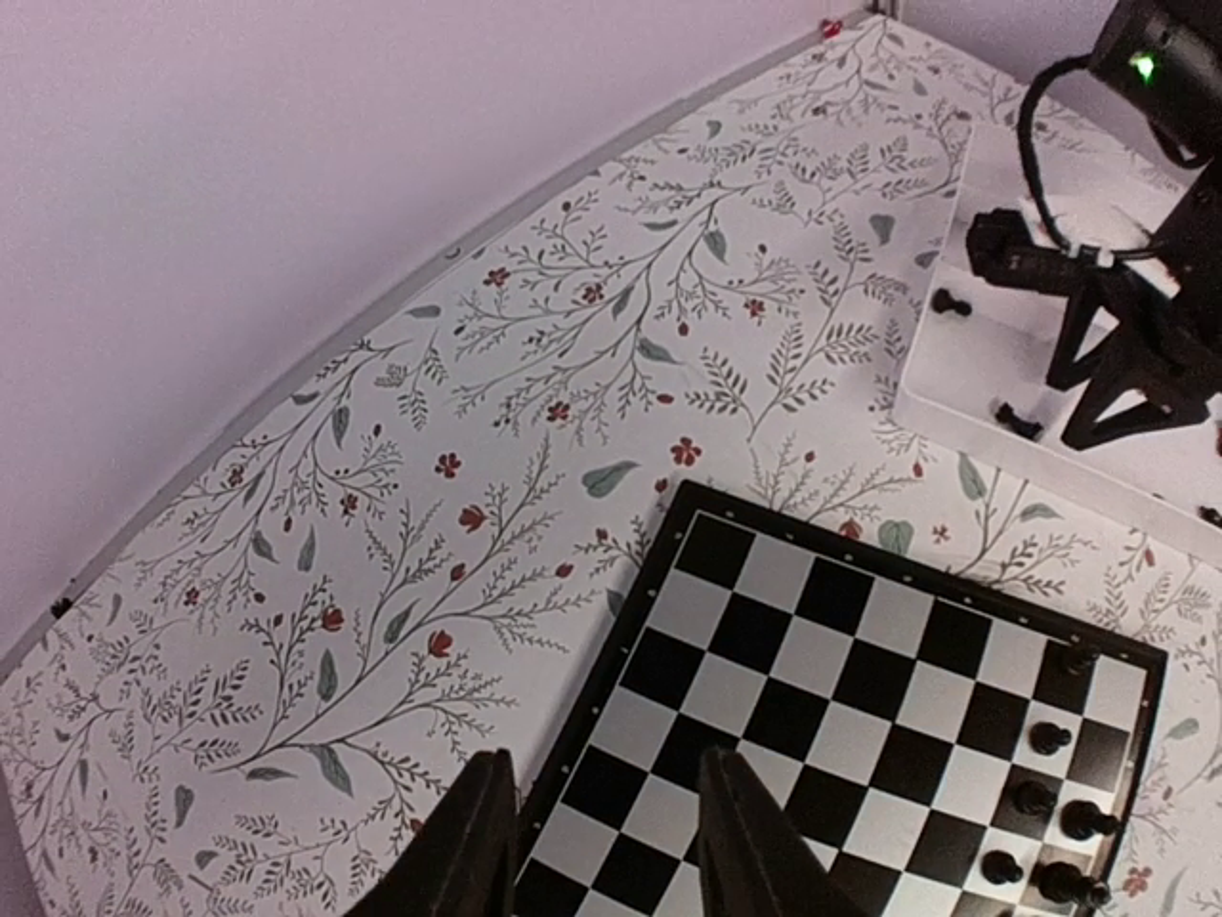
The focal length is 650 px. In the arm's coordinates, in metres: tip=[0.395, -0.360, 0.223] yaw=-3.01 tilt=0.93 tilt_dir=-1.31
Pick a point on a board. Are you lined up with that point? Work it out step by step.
Board: pixel (881, 686)
Where the gripper would land if lowered vertically: (689, 764)
Error right in the image ≈ 0.091 m
Error up in the image ≈ 0.028 m
Image right, in the arm's axes = (cos(yaw), sin(yaw)) = (cos(-3.01), sin(-3.01)) = (-0.991, -0.131)
Image up, in the arm's axes = (-sin(yaw), cos(yaw)) = (0.131, -0.991)
Move = error right * image right + error up * image up = 0.091 * (-0.991, -0.131) + 0.028 * (0.131, -0.991) = (-0.087, -0.040) m
Target = tip + move = (0.395, -0.360) + (-0.087, -0.040) = (0.308, -0.400) m
Distance to move = sqrt((-0.087)^2 + (-0.040)^2) = 0.096 m
Lined up (within 0.02 m)? 0.096 >= 0.02, so no
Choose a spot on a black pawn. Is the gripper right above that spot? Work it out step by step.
Black pawn: pixel (1083, 820)
Where the gripper would land if lowered vertically: (689, 764)
Error right in the image ≈ 0.186 m
Error up in the image ≈ -0.053 m
Image right, in the arm's axes = (cos(yaw), sin(yaw)) = (cos(-3.01), sin(-3.01)) = (-0.991, -0.131)
Image up, in the arm's axes = (-sin(yaw), cos(yaw)) = (0.131, -0.991)
Move = error right * image right + error up * image up = 0.186 * (-0.991, -0.131) + (-0.053) * (0.131, -0.991) = (-0.191, 0.028) m
Target = tip + move = (0.395, -0.360) + (-0.191, 0.028) = (0.204, -0.332) m
Distance to move = sqrt((-0.191)^2 + 0.028^2) = 0.193 m
Lined up (within 0.02 m)? 0.193 >= 0.02, so no
